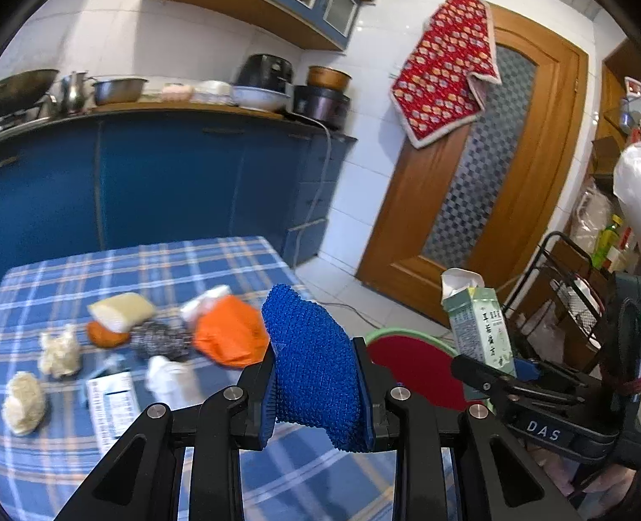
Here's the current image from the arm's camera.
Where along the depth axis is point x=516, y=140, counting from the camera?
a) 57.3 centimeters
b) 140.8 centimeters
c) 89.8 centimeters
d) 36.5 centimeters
c) 89.8 centimeters
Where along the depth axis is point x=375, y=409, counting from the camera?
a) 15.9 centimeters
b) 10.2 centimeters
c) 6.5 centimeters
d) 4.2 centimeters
c) 6.5 centimeters
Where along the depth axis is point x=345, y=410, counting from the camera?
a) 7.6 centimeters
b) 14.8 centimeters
a) 7.6 centimeters
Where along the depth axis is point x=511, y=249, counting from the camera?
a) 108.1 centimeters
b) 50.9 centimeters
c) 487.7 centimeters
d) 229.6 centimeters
a) 108.1 centimeters
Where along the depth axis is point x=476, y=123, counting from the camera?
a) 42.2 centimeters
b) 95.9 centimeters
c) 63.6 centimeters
b) 95.9 centimeters
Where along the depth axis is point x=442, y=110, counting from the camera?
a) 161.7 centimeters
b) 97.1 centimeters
b) 97.1 centimeters
